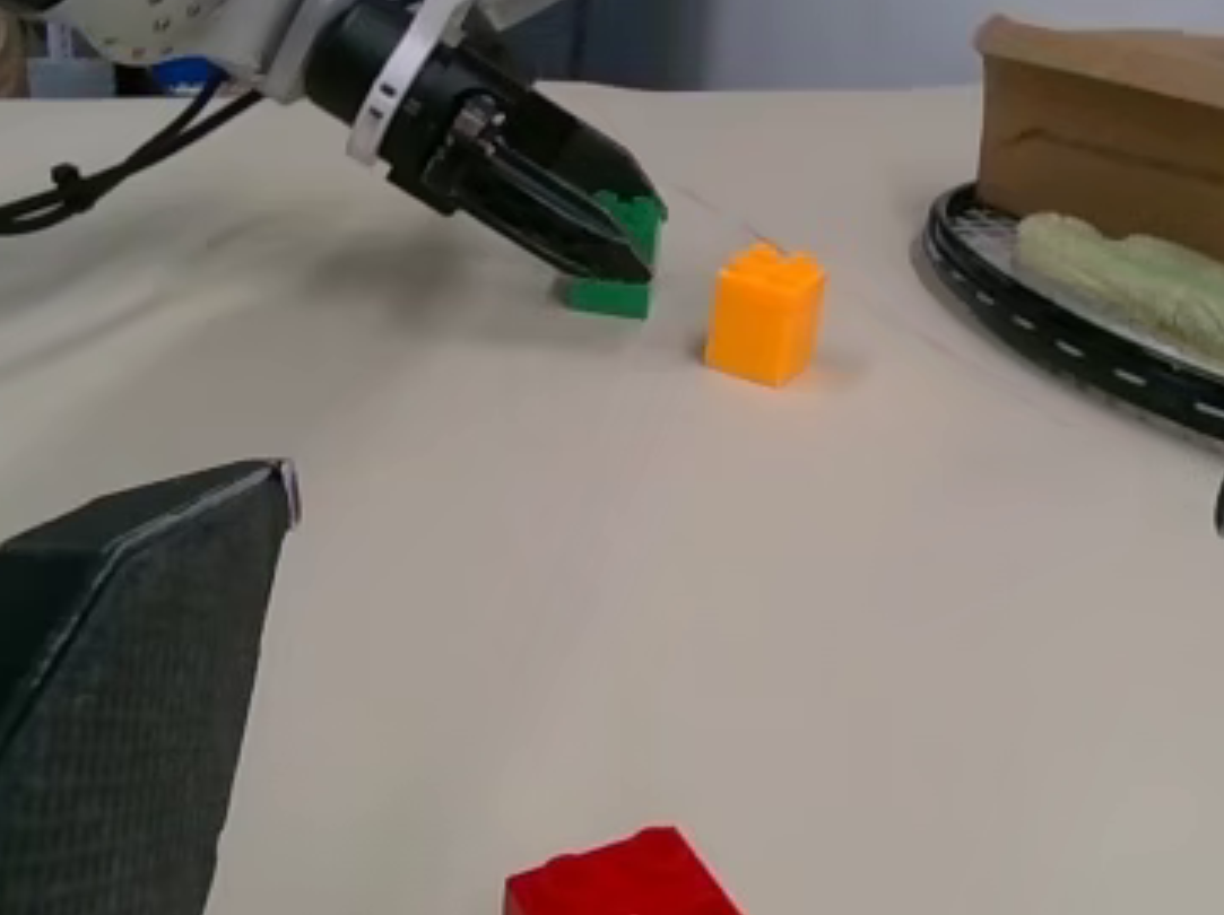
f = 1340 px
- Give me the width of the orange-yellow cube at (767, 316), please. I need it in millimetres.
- Approximately 37 millimetres
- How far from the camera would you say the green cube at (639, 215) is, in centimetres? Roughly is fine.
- Approximately 51 centimetres
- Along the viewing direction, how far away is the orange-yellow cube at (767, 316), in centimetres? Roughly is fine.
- Approximately 47 centimetres
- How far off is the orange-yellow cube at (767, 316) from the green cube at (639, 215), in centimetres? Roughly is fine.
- Approximately 7 centimetres
